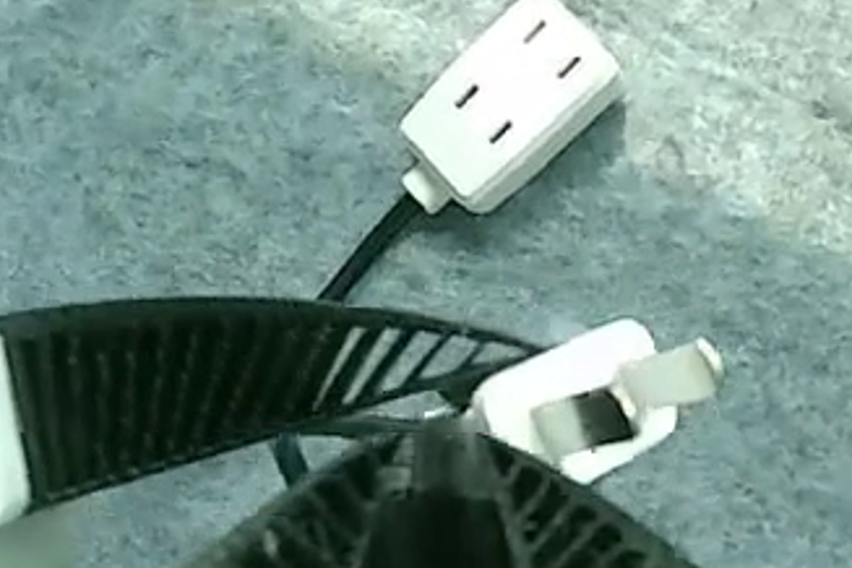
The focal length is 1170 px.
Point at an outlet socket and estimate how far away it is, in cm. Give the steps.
Pixel: (511, 97)
Edges: (417, 197), (588, 26)
Apparent size = √((588 − 417)² + (197 − 26)²) = 242 px
Real size ≈ 5.7 cm
Depth = focal length × real size / apparent size = 1170 × 5.7 / 242 = 27.6 cm
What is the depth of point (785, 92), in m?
0.293
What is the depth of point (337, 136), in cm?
29.3
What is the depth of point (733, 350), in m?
0.280
